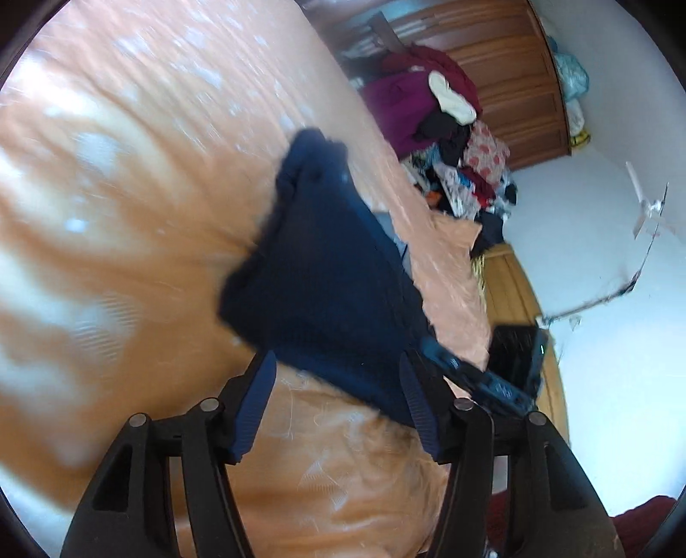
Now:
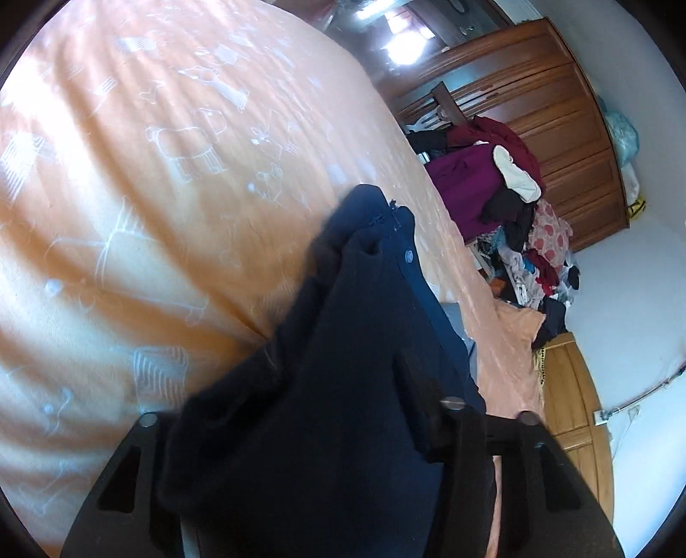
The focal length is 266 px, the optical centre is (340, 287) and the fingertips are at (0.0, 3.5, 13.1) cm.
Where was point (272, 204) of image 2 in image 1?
[251, 156]
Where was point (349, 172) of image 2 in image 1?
[295, 119]
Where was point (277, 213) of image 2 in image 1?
[253, 162]
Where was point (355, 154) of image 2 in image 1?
[298, 101]
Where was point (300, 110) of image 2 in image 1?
[256, 77]
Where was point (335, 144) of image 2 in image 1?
[283, 98]
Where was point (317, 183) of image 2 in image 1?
[275, 134]
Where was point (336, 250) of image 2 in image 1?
[292, 183]
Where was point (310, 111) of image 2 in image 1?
[263, 75]
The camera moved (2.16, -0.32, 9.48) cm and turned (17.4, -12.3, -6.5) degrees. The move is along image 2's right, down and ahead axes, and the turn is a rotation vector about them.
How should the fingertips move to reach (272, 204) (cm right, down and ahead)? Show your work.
In image 1: (251, 156)
Lens distortion: too large to triangulate
Estimated depth ≈ 15.0 cm
Right of the camera ≈ -4.1 cm
Down from the camera ≈ -5.0 cm
Offset = (right, down, depth) − fingertips = (-4.1, -5.0, 15.0) − (0.0, 3.5, 13.1) = (-4.1, -8.5, 1.9) cm
Would the fingertips close on that exact spot? no
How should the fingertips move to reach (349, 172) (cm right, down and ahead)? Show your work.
In image 1: (295, 119)
Lens distortion: too large to triangulate
Estimated depth ≈ 26.5 cm
Right of the camera ≈ 1.0 cm
Down from the camera ≈ -12.2 cm
Offset = (right, down, depth) − fingertips = (1.0, -12.2, 26.5) − (0.0, 3.5, 13.1) = (1.0, -15.7, 13.4) cm
Would the fingertips close on that exact spot? no
